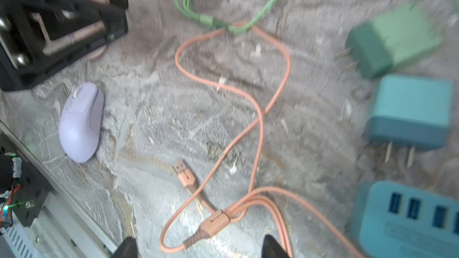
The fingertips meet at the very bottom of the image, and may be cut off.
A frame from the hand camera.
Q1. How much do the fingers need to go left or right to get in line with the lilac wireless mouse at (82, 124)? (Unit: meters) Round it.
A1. Roughly 0.17 meters to the left for the lilac wireless mouse at (82, 124).

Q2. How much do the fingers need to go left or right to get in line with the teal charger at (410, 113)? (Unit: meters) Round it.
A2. Roughly 0.15 meters to the right for the teal charger at (410, 113).

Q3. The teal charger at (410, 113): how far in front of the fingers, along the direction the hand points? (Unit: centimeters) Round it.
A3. 8 centimeters in the pointing direction.

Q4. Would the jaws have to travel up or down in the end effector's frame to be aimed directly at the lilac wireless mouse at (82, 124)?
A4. In the gripper's frame, the vertical direction toward the lilac wireless mouse at (82, 124) is down.

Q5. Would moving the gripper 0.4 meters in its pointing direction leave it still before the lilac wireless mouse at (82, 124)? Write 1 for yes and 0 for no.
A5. 0

